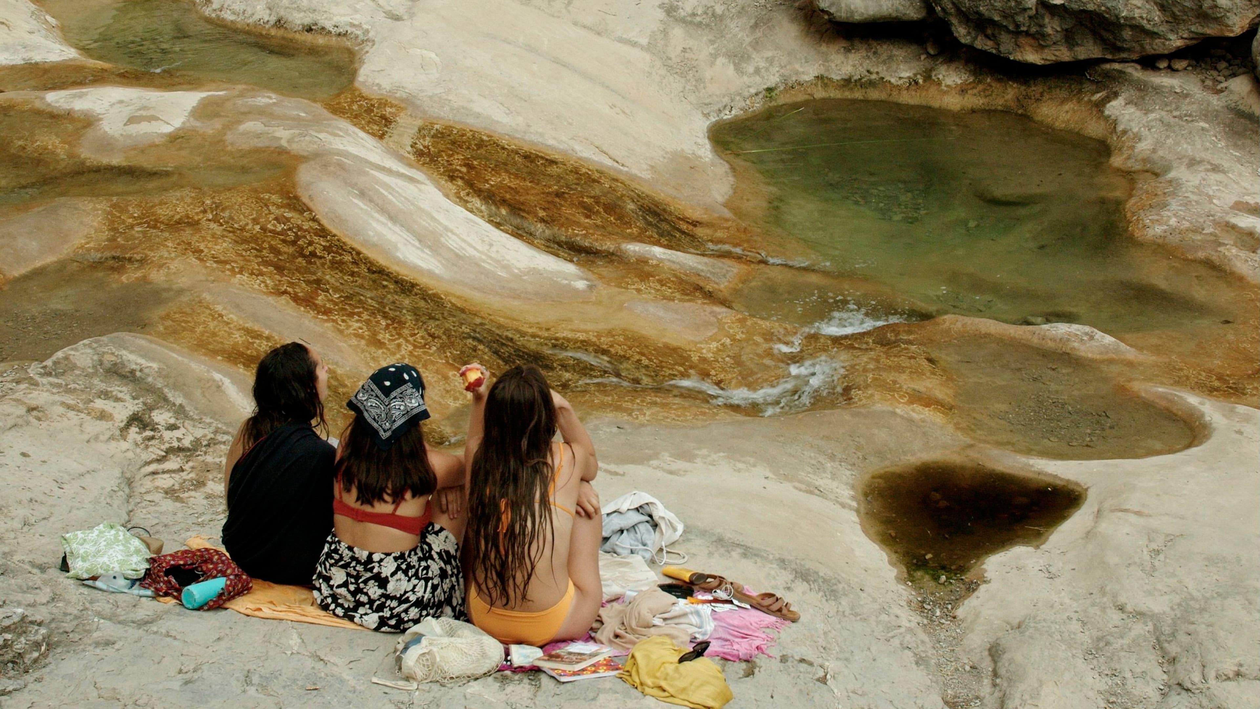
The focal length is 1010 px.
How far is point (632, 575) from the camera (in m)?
5.297
